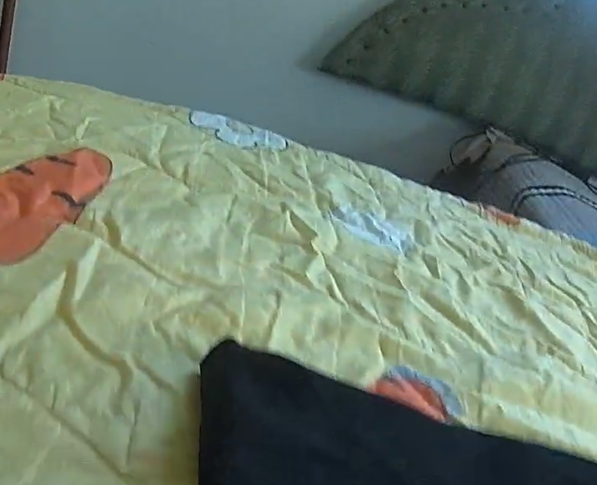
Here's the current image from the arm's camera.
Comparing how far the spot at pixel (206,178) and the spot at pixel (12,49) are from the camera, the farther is the spot at pixel (12,49).
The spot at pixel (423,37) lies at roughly 128.2 cm from the camera.
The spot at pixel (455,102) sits 133.4 cm from the camera.
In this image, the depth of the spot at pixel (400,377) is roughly 33.9 cm.
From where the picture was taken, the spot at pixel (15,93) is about 55.8 cm away.
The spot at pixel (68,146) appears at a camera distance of 46.9 cm.
